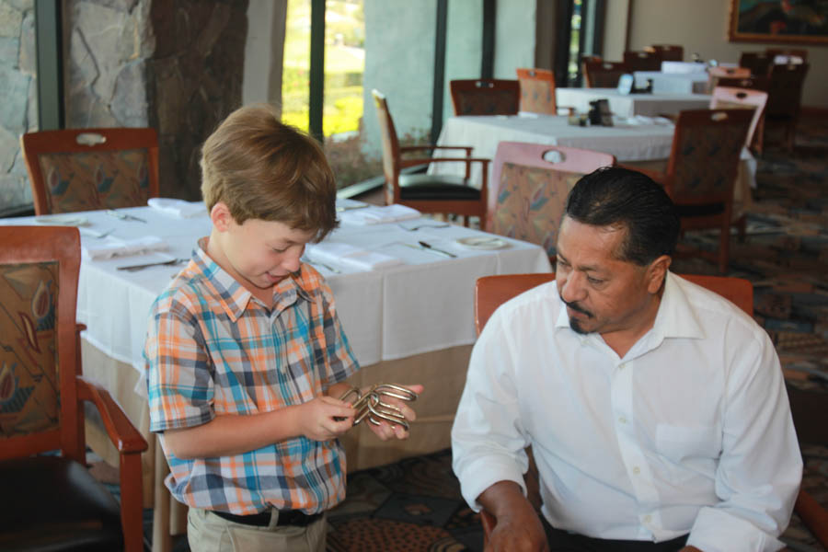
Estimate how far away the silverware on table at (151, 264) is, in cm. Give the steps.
Edges: (117, 269), (187, 260)
True span across the view ≈ 19.0 cm
Span in the image = sqrt((187 - 117)^2 + (269 - 260)^2) = 71 px
Focal length ≈ 890 px
Depth = focal length * true span / span in the image = 890 * 19.0 / 71 = 238.2 cm
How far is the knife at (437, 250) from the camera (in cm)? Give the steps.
Edges: (417, 242), (456, 257)
True span across the view ≈ 12.6 cm
Span in the image = sqrt((456 - 417)^2 + (257 - 242)^2) = 42 px
Depth = focal length * true span / span in the image = 890 * 12.6 / 42 = 267.0 cm
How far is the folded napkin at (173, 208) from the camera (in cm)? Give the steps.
Edges: (147, 205), (206, 211)
True span across the view ≈ 20.4 cm
Span in the image = sqrt((206 - 147)^2 + (211 - 205)^2) = 59 px
Depth = focal length * true span / span in the image = 890 * 20.4 / 59 = 307.7 cm
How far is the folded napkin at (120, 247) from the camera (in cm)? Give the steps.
Edges: (82, 254), (166, 242)
True span across the view ≈ 23.4 cm
Span in the image = sqrt((166 - 82)^2 + (254 - 242)^2) = 85 px
Depth = focal length * true span / span in the image = 890 * 23.4 / 85 = 245.0 cm
